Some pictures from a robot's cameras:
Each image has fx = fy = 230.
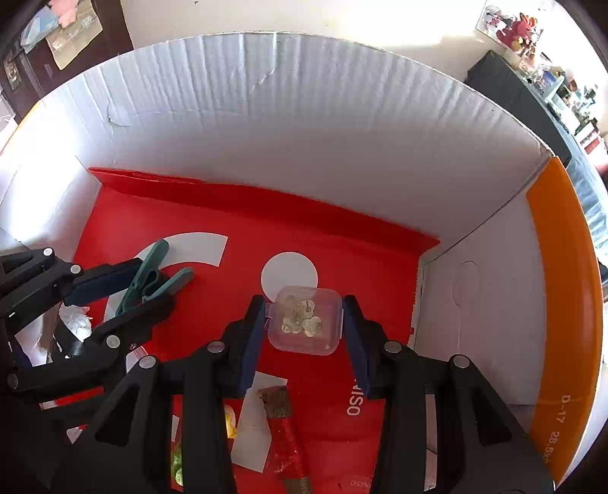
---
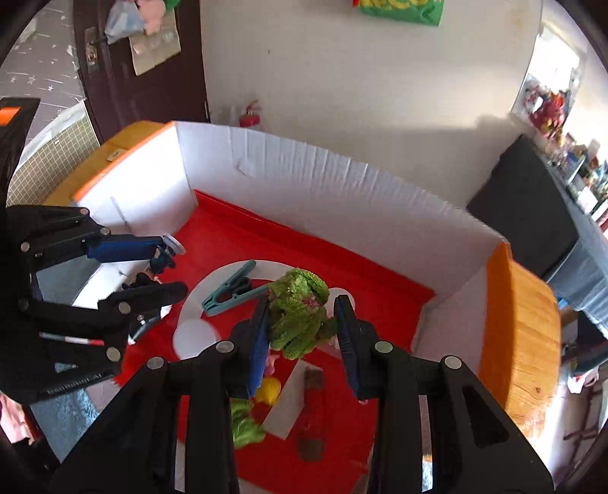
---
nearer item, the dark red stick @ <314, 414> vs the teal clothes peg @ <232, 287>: The dark red stick.
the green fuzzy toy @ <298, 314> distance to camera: 0.094 metres.
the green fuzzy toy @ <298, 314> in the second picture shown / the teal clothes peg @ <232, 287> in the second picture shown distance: 0.108 metres.
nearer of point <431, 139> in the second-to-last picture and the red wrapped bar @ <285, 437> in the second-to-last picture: Point <431, 139> in the second-to-last picture.
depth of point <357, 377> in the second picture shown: 0.066 metres.
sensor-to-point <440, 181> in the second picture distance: 1.058 metres.
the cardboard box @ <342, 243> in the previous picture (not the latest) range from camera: 0.145 metres.
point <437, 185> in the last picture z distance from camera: 1.081 metres.
